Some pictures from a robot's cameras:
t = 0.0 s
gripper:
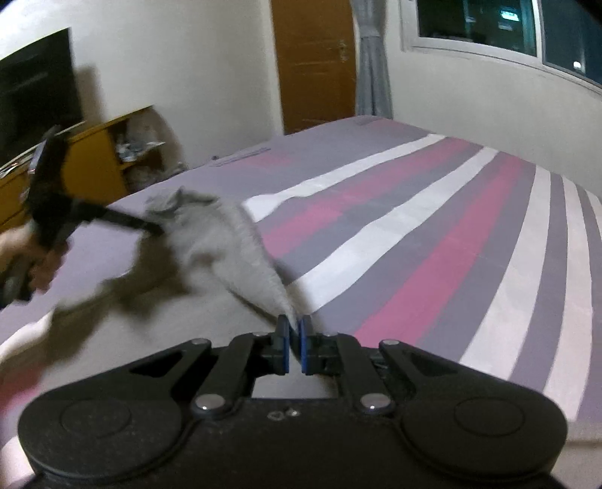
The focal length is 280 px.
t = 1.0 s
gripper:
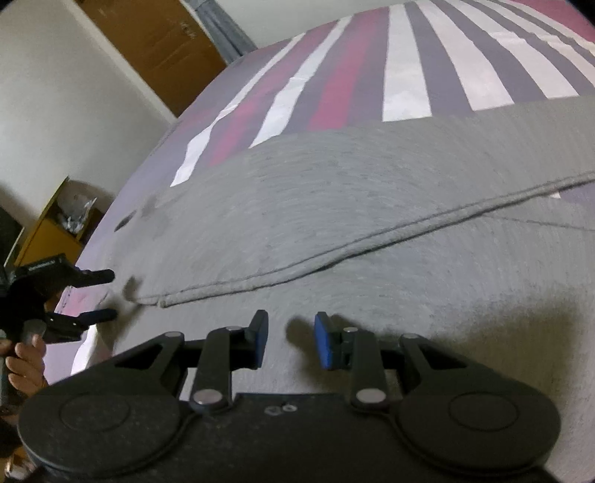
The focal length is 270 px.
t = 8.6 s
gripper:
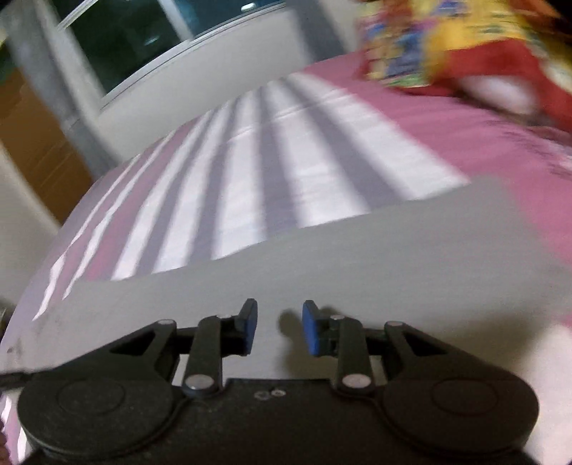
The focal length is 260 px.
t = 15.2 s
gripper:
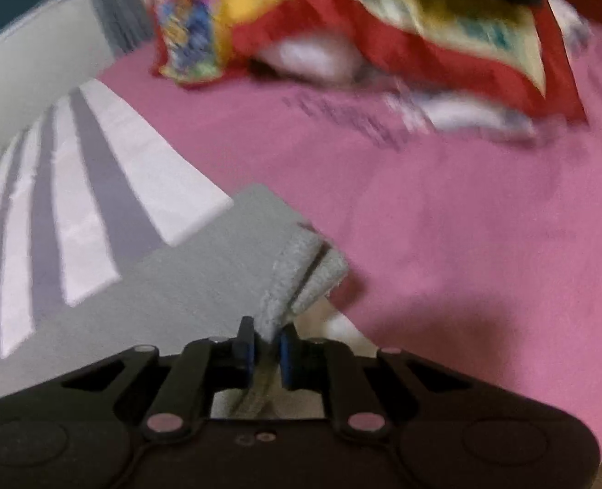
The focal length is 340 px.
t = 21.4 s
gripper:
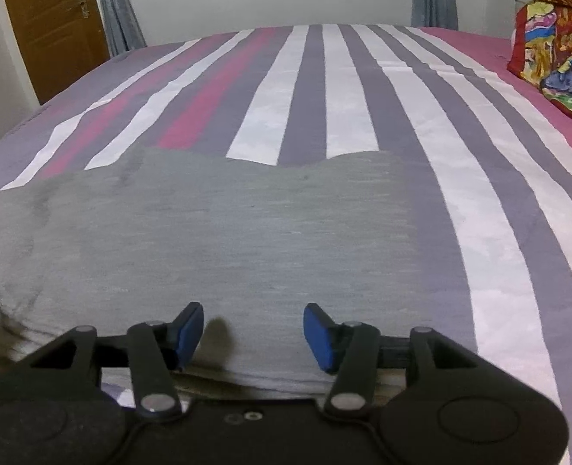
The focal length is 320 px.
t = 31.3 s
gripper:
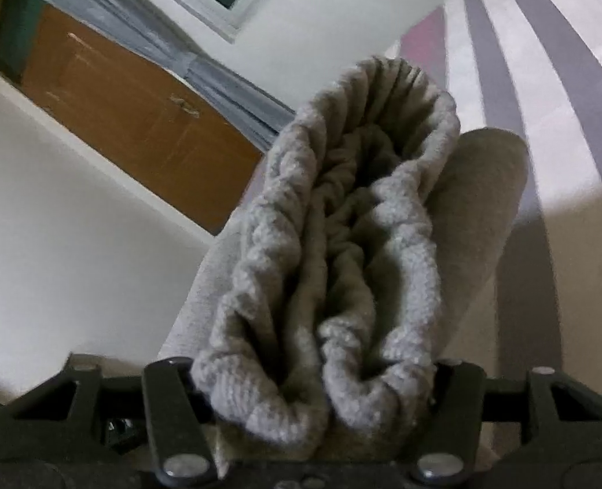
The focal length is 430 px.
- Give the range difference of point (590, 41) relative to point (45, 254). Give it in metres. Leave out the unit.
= -1.71
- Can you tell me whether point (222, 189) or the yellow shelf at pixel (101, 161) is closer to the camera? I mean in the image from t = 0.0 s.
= point (222, 189)
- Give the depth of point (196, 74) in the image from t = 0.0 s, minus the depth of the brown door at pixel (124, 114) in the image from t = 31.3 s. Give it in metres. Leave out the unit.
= -0.47
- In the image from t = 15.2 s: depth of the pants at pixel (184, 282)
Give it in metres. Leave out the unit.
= 0.21
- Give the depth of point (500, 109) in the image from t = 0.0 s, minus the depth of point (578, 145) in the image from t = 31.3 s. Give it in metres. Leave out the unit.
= 0.79
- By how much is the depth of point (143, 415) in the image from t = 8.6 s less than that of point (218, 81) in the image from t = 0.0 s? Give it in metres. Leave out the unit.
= 1.79
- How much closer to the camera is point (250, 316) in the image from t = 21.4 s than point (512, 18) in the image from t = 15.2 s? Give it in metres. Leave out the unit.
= 0.06
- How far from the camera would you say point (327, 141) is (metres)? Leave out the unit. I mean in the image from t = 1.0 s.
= 0.29
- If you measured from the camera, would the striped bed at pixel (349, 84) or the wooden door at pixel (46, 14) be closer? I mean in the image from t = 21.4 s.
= striped bed
